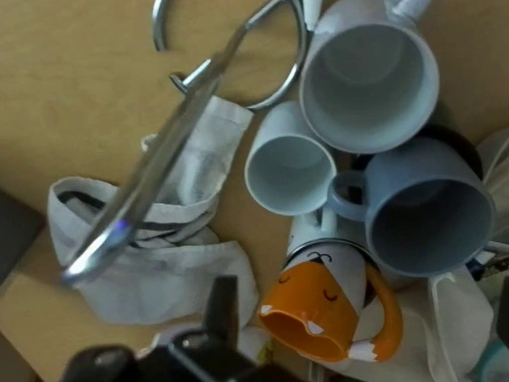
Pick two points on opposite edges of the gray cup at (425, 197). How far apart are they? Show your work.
True size ≈ 8.6 cm
Opposite edges: (368, 246), (465, 164)
Size in the image = √((465 - 368)² + (246 - 164)²) = 127 px
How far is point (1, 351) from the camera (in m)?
0.702
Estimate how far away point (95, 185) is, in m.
0.513
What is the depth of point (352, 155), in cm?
46.3
